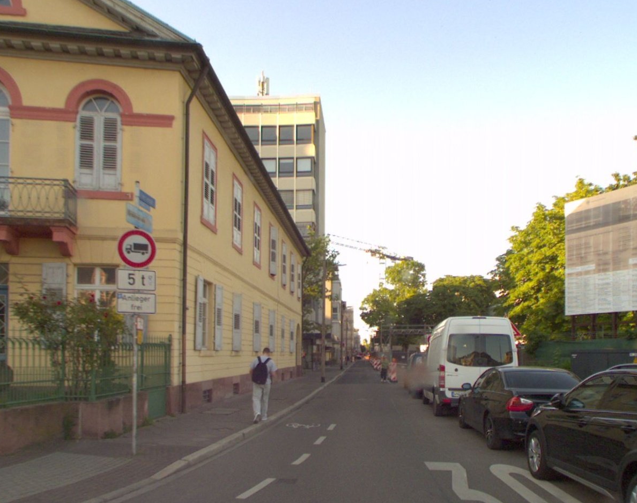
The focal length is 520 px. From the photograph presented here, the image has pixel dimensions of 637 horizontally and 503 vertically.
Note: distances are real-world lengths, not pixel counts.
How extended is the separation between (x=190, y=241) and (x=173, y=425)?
17.9 ft

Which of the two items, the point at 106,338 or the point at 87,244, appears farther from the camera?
the point at 87,244

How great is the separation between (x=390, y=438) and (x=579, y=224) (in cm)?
2375

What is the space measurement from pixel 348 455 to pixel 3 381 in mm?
5227

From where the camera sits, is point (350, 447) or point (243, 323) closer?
point (350, 447)

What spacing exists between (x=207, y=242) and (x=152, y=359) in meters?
4.73

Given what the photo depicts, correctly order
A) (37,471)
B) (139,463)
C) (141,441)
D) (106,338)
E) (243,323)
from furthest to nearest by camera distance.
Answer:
(243,323) → (106,338) → (141,441) → (139,463) → (37,471)

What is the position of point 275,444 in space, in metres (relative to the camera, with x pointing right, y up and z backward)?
(-0.76, -3.27, -8.54)

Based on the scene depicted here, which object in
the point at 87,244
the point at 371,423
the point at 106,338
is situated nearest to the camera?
the point at 106,338

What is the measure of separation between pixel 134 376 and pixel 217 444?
10.0ft

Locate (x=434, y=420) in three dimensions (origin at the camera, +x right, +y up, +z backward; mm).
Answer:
(2747, -3999, -12167)

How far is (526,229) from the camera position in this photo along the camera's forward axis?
168ft

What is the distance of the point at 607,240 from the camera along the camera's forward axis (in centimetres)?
2761

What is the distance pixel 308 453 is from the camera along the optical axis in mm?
7710

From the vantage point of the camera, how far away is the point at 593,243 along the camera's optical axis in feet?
92.4

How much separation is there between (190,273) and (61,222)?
3.51 m

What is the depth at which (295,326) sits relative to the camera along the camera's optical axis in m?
34.5

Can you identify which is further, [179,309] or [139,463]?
[179,309]

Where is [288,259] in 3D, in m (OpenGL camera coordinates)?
(-1.95, -0.60, -32.03)

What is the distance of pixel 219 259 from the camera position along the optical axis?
54.4 ft

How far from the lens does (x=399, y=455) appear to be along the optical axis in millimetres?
7617

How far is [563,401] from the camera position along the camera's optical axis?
238 inches

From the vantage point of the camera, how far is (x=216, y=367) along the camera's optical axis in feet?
52.4
